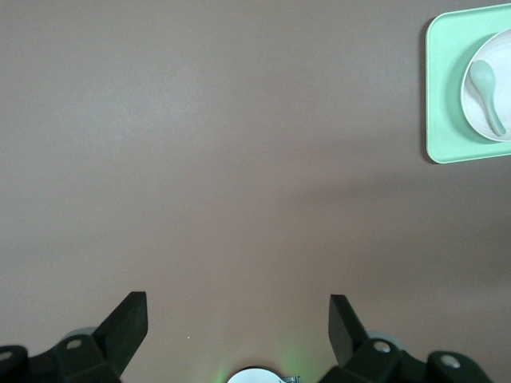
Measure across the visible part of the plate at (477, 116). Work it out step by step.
Physical size ≈ 16.7 cm
Opposite edges: (485, 41), (485, 137)
Size in the image = 137 − 41 = 96 px
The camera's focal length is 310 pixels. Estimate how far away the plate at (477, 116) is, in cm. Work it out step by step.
Depth = focal length × physical size / size in the image = 310 × 16.7 / 96 = 53.9 cm
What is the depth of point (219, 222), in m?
0.624
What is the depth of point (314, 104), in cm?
57.4
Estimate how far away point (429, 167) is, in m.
0.604
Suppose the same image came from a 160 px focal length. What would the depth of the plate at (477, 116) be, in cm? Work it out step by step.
Depth = focal length × physical size / size in the image = 160 × 16.7 / 96 = 27.8 cm
